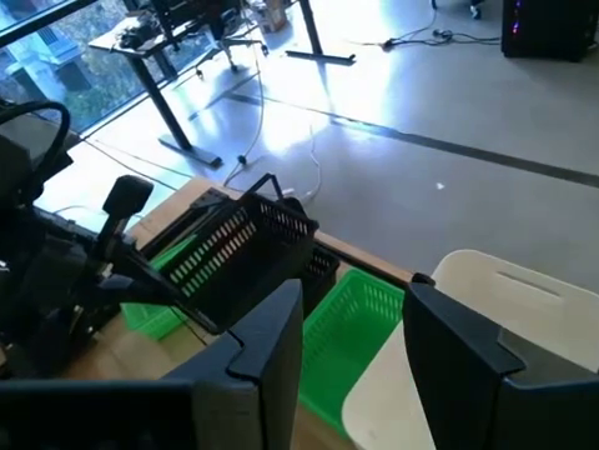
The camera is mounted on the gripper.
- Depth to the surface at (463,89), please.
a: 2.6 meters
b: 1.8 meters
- a: 2.6 meters
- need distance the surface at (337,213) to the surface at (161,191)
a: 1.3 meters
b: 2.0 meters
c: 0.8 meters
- a: 1.3 meters
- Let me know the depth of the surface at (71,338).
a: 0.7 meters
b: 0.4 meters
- a: 0.7 meters
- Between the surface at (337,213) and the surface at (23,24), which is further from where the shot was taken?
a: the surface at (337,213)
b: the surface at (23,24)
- b: the surface at (23,24)
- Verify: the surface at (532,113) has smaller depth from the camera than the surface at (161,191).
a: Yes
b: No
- a: Yes
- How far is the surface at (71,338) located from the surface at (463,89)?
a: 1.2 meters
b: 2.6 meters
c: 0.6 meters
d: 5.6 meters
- b: 2.6 meters
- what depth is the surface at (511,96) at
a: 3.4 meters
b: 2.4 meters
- b: 2.4 meters
